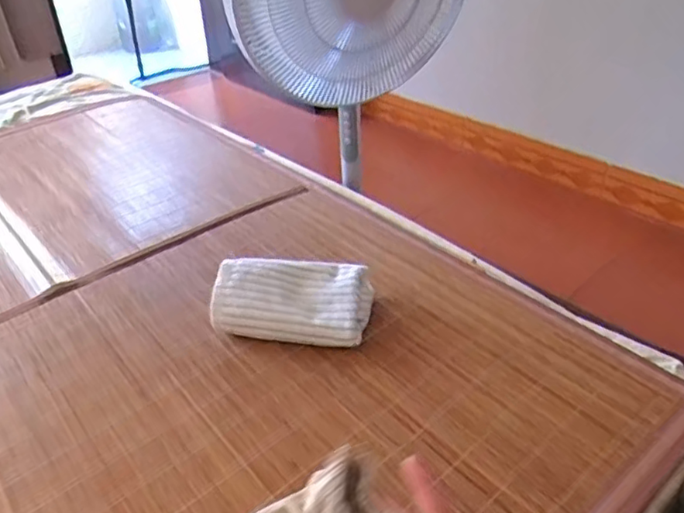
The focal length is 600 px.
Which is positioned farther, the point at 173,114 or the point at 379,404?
the point at 173,114

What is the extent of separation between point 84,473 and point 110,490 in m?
0.039

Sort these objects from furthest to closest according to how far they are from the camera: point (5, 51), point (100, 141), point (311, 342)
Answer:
point (5, 51) → point (100, 141) → point (311, 342)

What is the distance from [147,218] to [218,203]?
121 millimetres

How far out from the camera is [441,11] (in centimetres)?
96.2

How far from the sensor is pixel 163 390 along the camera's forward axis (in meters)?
0.709

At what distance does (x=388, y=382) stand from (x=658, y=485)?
29.0 cm

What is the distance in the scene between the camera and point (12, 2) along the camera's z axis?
88.43 inches

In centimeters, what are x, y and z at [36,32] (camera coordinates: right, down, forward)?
(-118.3, -86.4, 234.9)

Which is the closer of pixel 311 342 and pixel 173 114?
pixel 311 342

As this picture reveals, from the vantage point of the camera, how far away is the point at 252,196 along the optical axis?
3.532 feet

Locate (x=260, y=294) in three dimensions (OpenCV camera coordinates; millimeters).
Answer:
(-102, 48, 757)

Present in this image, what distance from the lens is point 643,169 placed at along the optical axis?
1.634 meters

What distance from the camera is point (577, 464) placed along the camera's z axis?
585 millimetres

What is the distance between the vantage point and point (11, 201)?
109.1 cm

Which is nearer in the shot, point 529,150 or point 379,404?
point 379,404

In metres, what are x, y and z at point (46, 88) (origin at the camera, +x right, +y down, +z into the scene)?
(-0.758, -0.430, 1.555)

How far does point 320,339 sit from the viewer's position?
29.24 inches

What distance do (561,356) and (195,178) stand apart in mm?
751

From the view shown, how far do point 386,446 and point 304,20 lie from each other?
601 mm

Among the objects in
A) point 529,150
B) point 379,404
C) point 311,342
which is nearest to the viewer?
point 379,404

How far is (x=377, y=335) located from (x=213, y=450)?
0.245 meters

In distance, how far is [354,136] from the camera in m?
1.146
